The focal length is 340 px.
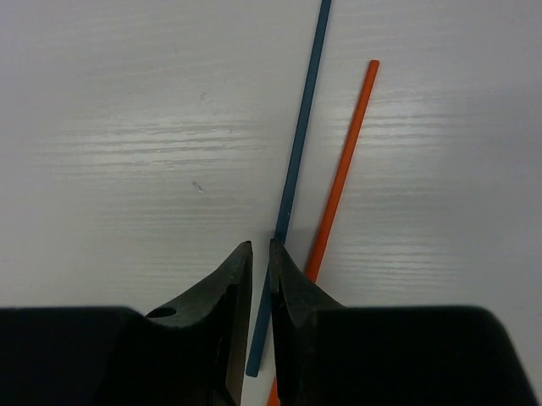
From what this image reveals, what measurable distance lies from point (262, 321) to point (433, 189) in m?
0.106

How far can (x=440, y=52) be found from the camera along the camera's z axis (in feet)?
0.480

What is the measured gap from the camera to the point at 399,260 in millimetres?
163

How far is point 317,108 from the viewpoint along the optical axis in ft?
0.504

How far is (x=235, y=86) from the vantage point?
15.5 cm

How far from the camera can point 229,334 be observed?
8.2cm

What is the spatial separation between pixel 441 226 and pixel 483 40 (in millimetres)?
84

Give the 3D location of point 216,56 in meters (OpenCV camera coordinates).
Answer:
(-0.026, -0.069, 0.153)

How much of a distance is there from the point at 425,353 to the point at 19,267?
21.1 centimetres

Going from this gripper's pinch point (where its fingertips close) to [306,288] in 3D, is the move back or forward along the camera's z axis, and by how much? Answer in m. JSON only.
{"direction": "back", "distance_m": 0.058}

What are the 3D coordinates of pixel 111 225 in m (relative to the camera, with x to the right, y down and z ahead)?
(-0.082, 0.010, 0.170)

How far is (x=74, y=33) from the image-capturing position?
0.511ft

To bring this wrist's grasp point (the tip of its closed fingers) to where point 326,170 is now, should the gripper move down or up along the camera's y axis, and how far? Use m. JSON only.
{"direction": "up", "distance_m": 0.036}

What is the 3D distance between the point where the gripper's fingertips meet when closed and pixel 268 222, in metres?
0.019

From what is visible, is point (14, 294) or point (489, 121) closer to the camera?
point (489, 121)

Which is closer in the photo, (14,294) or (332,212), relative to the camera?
(332,212)

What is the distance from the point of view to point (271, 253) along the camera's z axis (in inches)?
6.13

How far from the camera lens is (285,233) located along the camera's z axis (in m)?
0.163

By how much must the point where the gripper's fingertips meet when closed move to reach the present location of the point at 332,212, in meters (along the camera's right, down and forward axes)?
(0.033, -0.016, 0.010)

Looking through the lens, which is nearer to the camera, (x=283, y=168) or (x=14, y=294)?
(x=283, y=168)

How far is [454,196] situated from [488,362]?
14.3cm

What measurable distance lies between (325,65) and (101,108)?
109 mm

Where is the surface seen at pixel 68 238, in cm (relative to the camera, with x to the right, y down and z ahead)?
(-10.7, 1.7, 17.3)

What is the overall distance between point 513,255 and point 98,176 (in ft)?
0.676

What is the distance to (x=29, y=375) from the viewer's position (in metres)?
0.030
